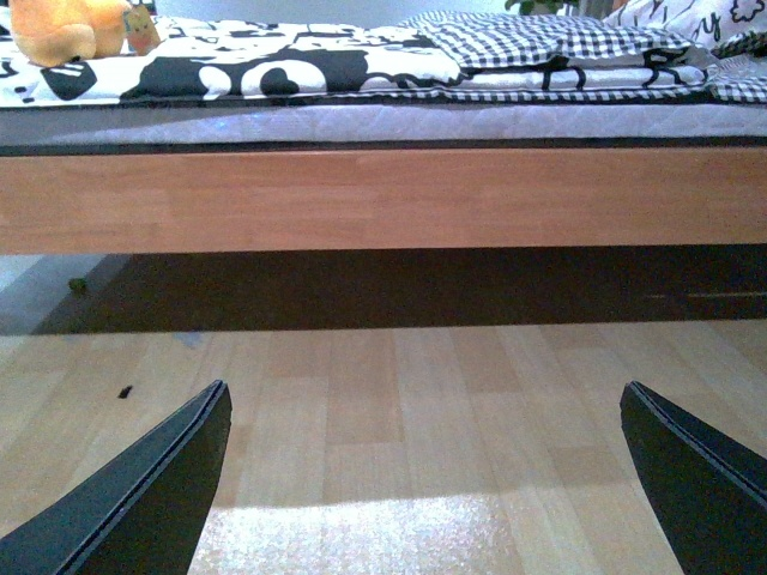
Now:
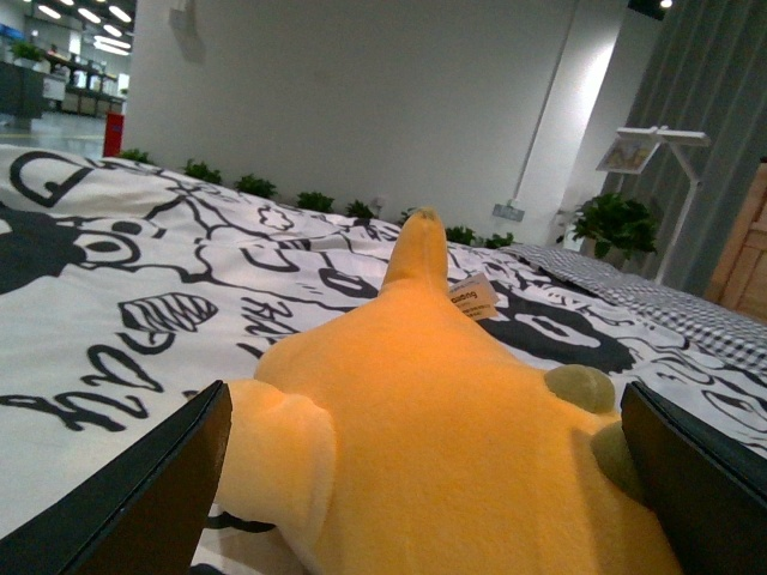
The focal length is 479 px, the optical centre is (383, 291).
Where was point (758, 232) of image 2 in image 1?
out of view
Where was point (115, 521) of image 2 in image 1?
on the gripper
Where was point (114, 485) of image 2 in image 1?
on the gripper
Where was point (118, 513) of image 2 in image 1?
on the gripper
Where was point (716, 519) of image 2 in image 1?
on the gripper
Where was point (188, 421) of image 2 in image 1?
on the gripper
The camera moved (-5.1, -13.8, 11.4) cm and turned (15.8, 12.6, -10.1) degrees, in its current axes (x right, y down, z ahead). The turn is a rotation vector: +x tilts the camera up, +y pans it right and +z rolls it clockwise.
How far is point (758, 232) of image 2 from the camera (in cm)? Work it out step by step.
In image 1: out of view, so can't triangulate
Depth by eye ≈ 174.1 cm
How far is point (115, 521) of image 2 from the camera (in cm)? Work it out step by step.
In image 1: it moves with the camera, so can't triangulate
Depth by eye ≈ 6.4 cm
